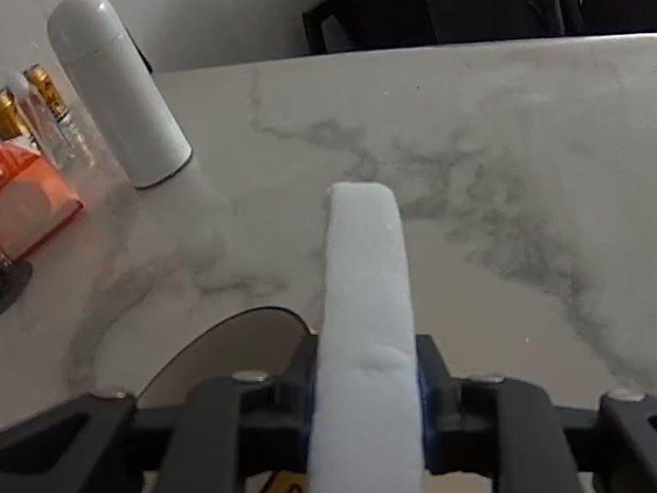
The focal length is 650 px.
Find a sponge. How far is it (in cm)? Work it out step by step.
Location: (365, 307)
Opposite edges: (317, 352), (418, 358)
Span in the image = sqrt((418 - 317)^2 + (358 - 352)^2) = 101 px
True span ≈ 1.7 cm
Depth = focal length * true span / span in the image = 650 * 1.7 / 101 = 10.9 cm
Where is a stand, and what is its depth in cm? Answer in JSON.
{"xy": [0, 294], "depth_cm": 50.1}
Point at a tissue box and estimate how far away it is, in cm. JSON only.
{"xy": [22, 195], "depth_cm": 53.9}
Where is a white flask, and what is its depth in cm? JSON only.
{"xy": [117, 92], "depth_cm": 52.1}
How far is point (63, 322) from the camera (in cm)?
43.2
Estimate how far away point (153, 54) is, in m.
1.048
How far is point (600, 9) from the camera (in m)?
1.103
